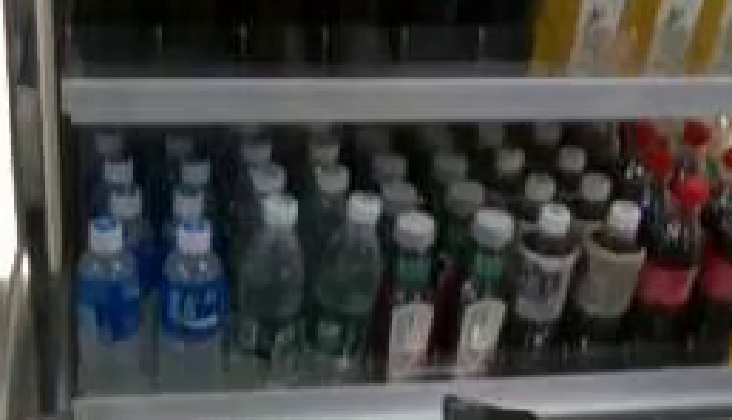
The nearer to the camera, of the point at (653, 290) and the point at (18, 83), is the point at (18, 83).
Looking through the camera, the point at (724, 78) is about 922 millimetres away.
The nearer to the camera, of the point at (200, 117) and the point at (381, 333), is the point at (200, 117).
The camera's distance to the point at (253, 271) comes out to 897 millimetres.
